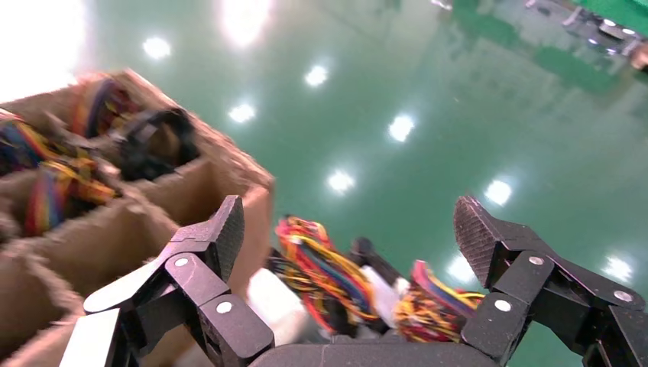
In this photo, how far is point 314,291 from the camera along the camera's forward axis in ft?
0.910

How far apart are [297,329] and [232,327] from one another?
29.7 centimetres

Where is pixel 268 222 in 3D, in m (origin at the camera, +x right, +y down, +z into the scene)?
(-0.065, 0.041, 0.380)

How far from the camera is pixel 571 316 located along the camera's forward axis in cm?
9.3

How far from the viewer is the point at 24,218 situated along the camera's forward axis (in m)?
0.300

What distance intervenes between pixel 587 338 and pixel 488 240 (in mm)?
38

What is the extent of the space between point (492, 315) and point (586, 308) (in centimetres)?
3.4

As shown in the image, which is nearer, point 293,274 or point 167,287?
point 167,287

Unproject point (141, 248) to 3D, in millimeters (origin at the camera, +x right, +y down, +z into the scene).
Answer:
(-200, 67, 359)

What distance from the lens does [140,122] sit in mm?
338

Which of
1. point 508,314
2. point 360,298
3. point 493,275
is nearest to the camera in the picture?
point 508,314

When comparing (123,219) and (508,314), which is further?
(123,219)

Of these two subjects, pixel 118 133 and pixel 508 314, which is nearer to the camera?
pixel 508 314

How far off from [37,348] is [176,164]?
22.2 centimetres

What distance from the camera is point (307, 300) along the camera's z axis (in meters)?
0.290

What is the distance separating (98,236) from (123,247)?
0.110 feet

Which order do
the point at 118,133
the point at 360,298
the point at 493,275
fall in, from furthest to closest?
the point at 118,133 → the point at 360,298 → the point at 493,275

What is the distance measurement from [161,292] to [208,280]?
14 mm

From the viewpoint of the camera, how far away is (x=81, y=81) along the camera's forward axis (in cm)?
37.5

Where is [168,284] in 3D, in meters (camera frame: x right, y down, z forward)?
(-0.045, 0.028, 0.095)

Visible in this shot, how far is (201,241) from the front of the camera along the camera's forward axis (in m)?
0.111

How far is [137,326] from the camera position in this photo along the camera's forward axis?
89 mm

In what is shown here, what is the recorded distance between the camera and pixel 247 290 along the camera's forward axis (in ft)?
1.400
